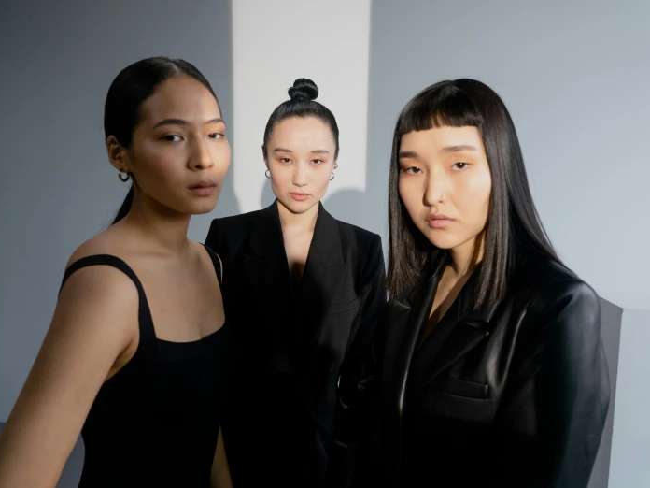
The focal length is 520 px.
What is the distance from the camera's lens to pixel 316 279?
1437 mm

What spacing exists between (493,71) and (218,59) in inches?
46.7

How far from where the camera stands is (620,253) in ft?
6.65

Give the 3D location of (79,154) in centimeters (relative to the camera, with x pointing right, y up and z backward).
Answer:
(-122, 44, -256)

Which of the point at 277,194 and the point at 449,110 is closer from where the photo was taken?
the point at 449,110

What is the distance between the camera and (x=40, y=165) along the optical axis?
2.61 meters

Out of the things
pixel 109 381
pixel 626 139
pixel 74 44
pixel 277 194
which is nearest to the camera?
pixel 109 381

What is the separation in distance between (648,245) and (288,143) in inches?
59.3

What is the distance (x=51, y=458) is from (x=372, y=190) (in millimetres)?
1692

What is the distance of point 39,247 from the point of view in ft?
8.76

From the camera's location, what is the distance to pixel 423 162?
0.89 metres

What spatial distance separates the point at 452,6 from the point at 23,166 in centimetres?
220

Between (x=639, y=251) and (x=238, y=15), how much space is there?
1.92 m

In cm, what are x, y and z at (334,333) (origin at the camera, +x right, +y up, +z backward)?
(3, -24, -141)

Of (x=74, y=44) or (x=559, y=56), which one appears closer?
(x=559, y=56)

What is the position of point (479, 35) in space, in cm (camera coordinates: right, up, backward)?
(62, 83, -206)

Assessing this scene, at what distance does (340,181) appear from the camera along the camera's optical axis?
2.20 metres

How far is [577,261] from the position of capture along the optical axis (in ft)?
6.79

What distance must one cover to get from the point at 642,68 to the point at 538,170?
51 cm

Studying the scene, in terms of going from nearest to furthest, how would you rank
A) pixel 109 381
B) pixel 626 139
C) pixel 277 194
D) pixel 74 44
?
pixel 109 381, pixel 277 194, pixel 626 139, pixel 74 44

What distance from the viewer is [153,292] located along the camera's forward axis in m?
0.82

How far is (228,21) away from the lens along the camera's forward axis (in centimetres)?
228
